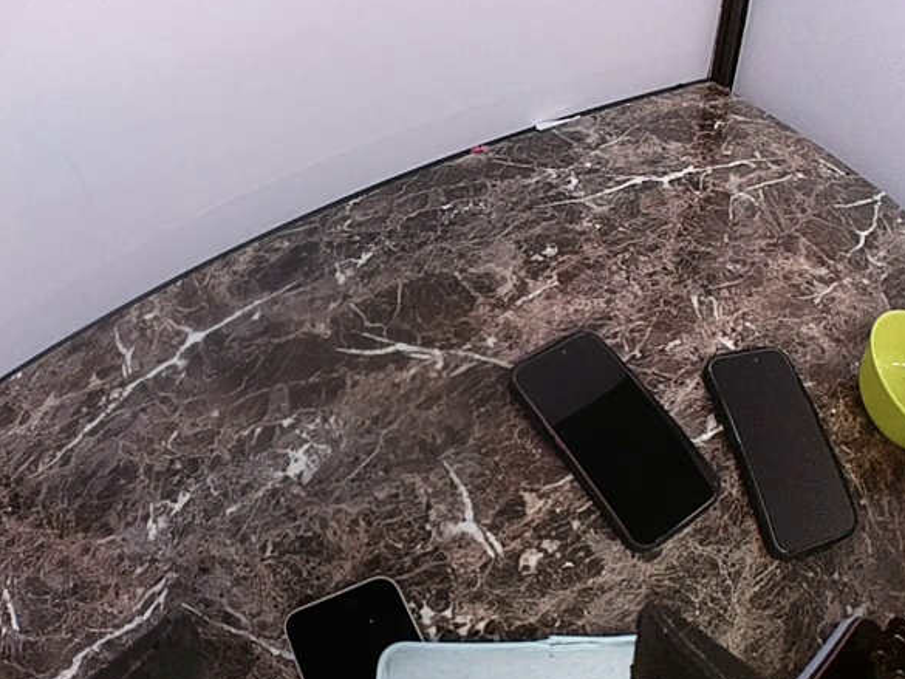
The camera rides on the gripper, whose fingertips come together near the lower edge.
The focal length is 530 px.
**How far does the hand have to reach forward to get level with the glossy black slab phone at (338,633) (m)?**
~0.122 m

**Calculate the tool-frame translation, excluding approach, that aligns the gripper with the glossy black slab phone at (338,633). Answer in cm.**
left 4.1 cm and down 15.4 cm

